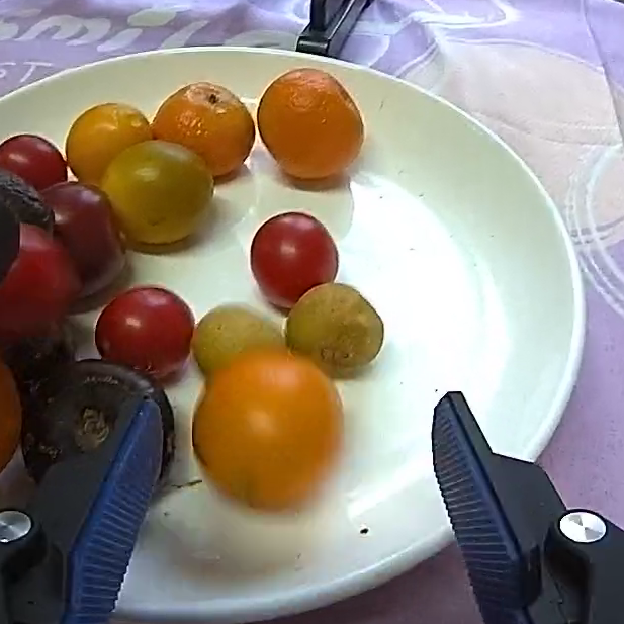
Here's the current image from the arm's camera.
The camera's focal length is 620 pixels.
Rotate this image 180 degrees: would the red tomato at (292, 251) then appear higher than the orange fruit at (270, 411)?
Answer:
No
Is the part of the white plate at (455, 242) lost if only the left half of the frame is kept?
Answer:
Yes
To hold on to the white plate at (455, 242) for as long as possible while panning, which way should the camera go, right or left?
Answer:
Right
Ranking the objects by how close they appear to the image's bottom edge, closest first, does the orange fruit at (270, 411) rank above the red tomato at (292, 251)?
Answer:
Yes
